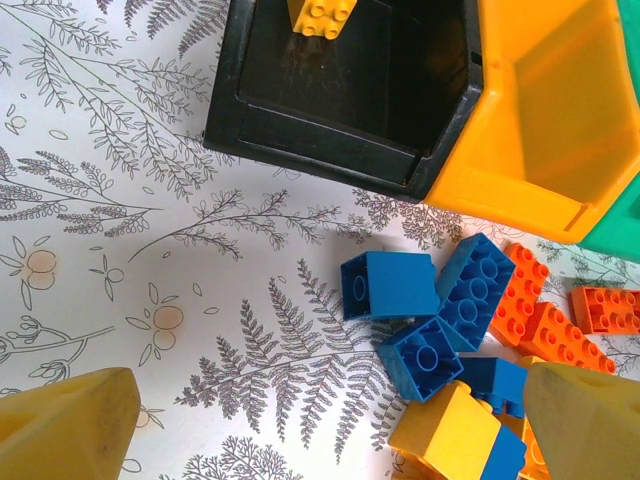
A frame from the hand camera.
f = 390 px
Would the gripper have to move left or right to meet the red-orange lego at pixel (603, 310)? Tell me briefly. Should be right.
side-to-side offset of the yellow-orange bin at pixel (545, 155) from fingertips
[centimetres] Tell me briefly. Around 15.9 cm to the right.
How much higher or lower than the tool line is the yellow-orange lego at pixel (314, 17), as seen by the wrist camera (centimetres)? Tell me briefly. 9.2 cm up in the wrist view.
What's the along-axis gap between the gripper tips and the yellow-orange lego at pixel (314, 17) (centimetres)? Tell me briefly. I'd say 20.8 cm.
Lateral offset direction of the blue lego at pixel (387, 285) relative to the TCP: left or right? Tell me briefly. right
how much to nudge the hand left or right for the yellow-orange lego at pixel (314, 17)
[centimetres] Tell me briefly. Probably 0.8 cm to the left.
tcp to the yellow-orange bin along the approach axis, how far
[centimetres] Tell me briefly. Still 21.1 cm.
